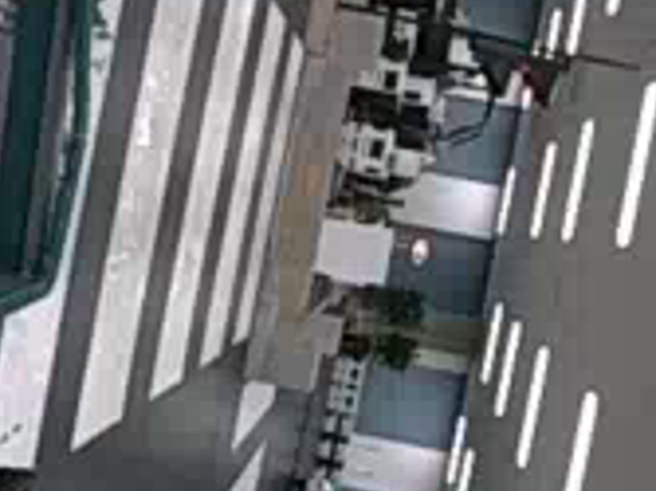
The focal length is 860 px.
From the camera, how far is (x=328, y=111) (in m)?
7.460

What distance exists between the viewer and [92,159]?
9.482 ft

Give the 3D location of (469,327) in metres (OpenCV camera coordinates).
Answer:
(2.491, 1.444, 14.945)

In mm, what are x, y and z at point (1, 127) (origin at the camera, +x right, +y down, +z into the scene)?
(-189, -69, 500)

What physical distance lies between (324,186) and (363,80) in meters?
2.068

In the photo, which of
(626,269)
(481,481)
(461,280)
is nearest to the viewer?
(626,269)

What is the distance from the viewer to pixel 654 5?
6947 millimetres

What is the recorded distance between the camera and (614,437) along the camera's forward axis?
5.724m

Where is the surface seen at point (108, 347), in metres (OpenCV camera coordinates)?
(-0.870, 0.404, 3.428)

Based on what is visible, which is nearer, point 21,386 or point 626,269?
point 21,386

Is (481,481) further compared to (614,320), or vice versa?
(481,481)

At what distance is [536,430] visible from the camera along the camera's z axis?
8313mm

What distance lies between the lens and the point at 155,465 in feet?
14.917

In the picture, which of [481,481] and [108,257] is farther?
[481,481]

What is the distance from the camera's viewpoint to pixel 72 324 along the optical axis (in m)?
3.011

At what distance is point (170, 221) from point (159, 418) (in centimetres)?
112.0

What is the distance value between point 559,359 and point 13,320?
6293 mm

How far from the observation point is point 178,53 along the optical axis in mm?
3546

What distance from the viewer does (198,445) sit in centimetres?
549.7

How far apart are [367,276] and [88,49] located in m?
8.715

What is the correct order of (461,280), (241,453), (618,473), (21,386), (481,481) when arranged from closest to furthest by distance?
(21,386)
(618,473)
(241,453)
(481,481)
(461,280)

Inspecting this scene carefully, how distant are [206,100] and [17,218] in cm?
368.9

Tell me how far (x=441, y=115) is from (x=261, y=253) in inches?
211.53
